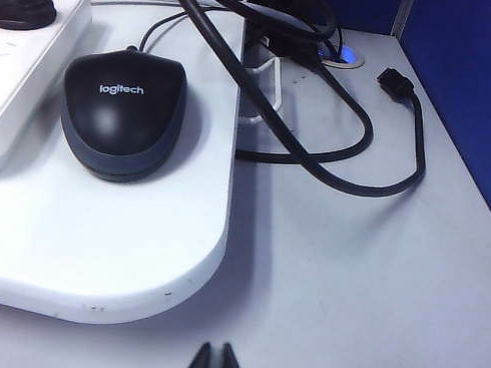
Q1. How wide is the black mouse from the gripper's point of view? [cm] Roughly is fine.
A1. 6 cm

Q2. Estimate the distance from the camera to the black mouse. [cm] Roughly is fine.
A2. 21 cm

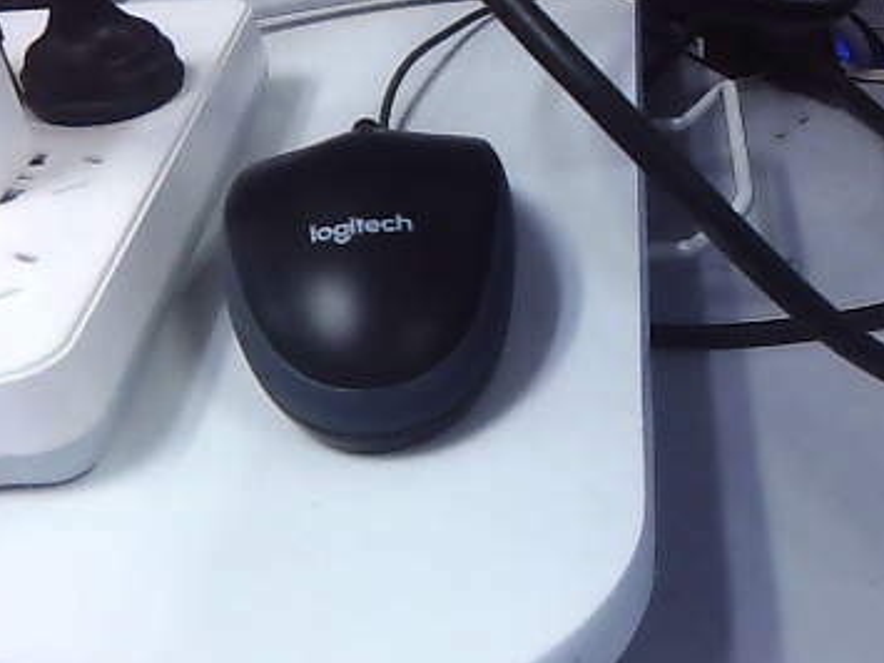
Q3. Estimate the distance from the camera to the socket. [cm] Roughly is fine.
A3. 22 cm

